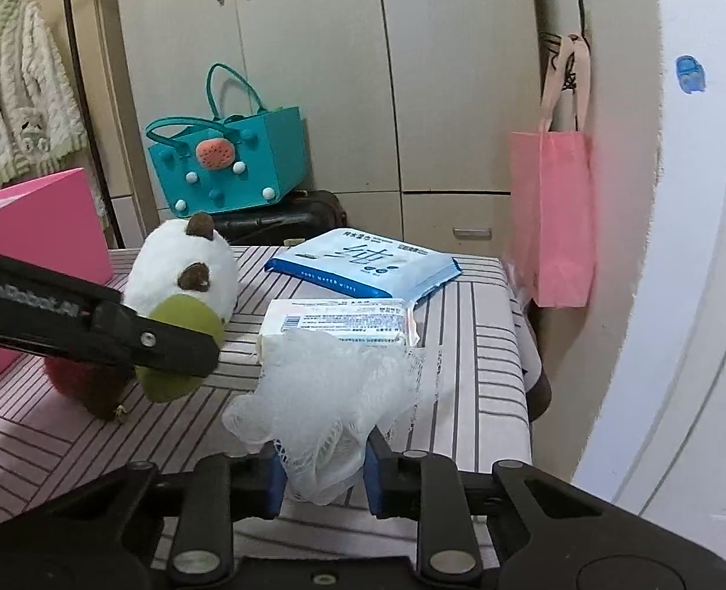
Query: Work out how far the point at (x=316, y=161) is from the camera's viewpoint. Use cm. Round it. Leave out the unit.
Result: 103
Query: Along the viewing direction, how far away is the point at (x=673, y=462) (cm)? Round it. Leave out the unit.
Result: 45
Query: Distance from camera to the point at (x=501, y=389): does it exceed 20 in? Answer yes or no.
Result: no
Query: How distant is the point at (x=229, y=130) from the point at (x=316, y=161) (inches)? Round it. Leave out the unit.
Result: 11
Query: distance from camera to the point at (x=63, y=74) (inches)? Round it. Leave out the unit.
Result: 38
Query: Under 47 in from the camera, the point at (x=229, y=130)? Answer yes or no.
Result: yes
